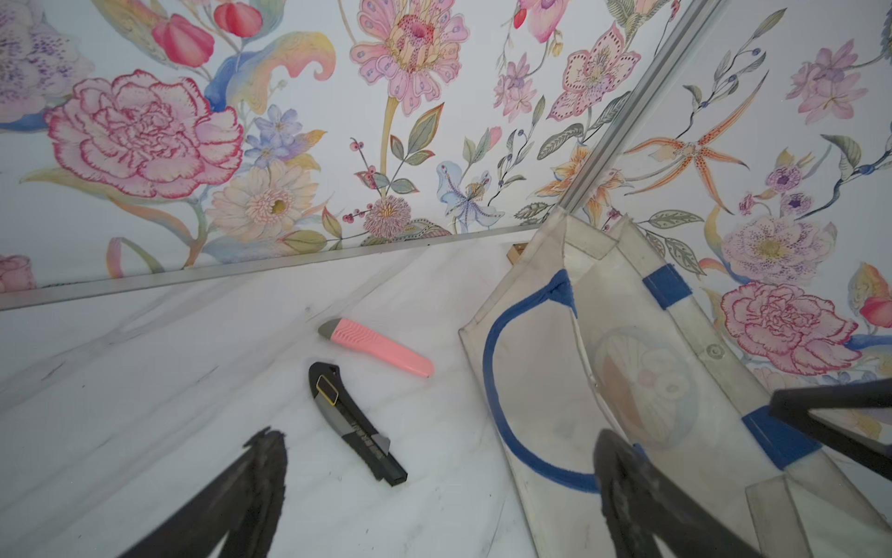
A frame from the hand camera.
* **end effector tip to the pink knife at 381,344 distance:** 33 centimeters
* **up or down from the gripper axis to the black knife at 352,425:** Down
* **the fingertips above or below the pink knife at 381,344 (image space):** Below
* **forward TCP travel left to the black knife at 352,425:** 17 centimeters
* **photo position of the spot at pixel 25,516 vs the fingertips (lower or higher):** Lower
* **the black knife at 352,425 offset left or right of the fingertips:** Left 10 centimeters
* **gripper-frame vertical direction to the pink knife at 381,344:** Down
